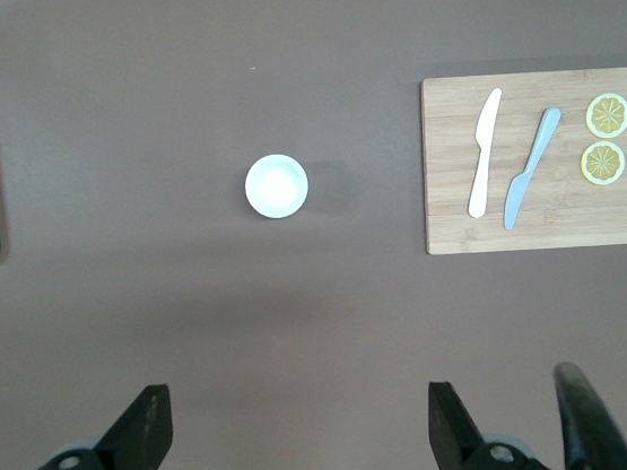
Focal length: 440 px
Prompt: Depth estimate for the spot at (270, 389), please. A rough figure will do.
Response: 25 in

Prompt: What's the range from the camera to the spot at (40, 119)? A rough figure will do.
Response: 24 in

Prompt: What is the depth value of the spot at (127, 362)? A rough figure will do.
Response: 26 in

